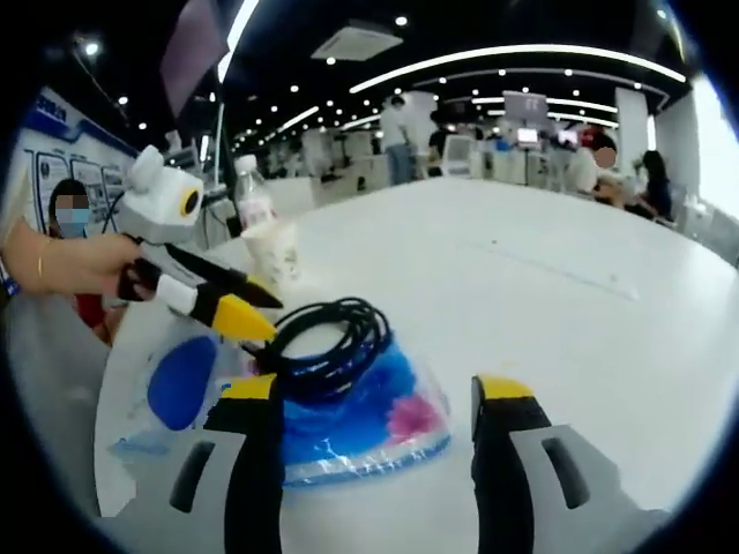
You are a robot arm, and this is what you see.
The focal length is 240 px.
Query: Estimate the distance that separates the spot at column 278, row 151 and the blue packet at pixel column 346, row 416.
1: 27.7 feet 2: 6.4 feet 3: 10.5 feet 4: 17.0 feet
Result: 4: 17.0 feet
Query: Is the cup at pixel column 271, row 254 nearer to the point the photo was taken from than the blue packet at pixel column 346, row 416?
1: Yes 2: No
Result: 2: No
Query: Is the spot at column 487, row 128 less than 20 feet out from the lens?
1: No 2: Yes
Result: 2: Yes
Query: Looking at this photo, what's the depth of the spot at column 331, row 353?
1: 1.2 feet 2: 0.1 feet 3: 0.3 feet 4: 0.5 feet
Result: 4: 0.5 feet
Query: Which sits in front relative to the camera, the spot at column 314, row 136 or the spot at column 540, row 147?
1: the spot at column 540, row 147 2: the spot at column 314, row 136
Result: 1: the spot at column 540, row 147
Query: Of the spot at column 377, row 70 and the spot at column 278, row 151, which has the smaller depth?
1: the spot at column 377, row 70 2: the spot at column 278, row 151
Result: 1: the spot at column 377, row 70
